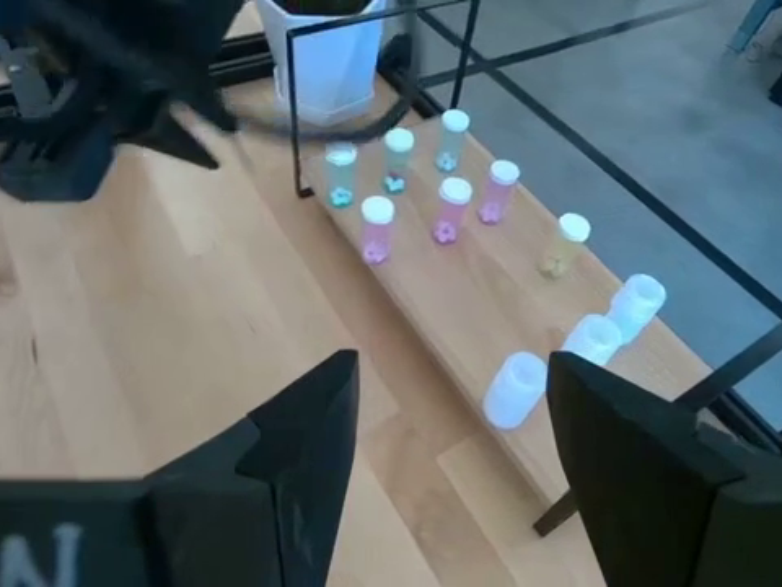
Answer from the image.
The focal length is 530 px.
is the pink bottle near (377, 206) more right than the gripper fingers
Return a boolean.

false

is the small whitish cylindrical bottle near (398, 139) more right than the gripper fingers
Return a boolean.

false

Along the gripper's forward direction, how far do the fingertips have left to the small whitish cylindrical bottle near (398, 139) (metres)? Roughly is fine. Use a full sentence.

The approach-axis offset between the TCP and the small whitish cylindrical bottle near (398, 139) is 0.41 metres.

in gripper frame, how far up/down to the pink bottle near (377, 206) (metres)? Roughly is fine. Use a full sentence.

The up/down move of the end effector in its own frame that lines it up with the pink bottle near (377, 206) is 0.04 metres down.

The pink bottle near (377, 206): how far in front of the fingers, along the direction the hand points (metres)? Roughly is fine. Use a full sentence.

Along the tool axis, the pink bottle near (377, 206) sits beyond the tool tip by 0.33 metres.

